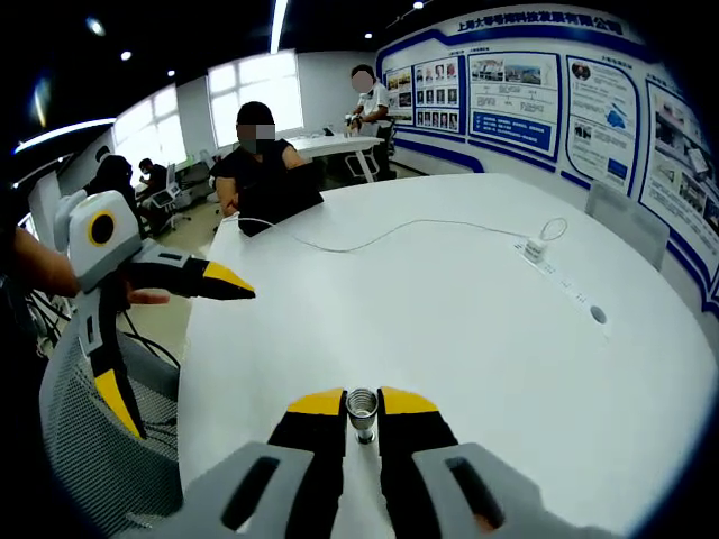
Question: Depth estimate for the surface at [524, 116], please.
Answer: I'd say 1.40m.

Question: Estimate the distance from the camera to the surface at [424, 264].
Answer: Somewhere near 0.36m.

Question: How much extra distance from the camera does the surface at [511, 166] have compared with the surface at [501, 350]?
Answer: 1.62m more distance.

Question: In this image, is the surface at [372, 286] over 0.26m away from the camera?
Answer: yes

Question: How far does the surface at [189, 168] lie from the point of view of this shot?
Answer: About 3.16m from the camera.

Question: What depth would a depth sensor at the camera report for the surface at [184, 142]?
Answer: It's roughly 2.85m from the lens.

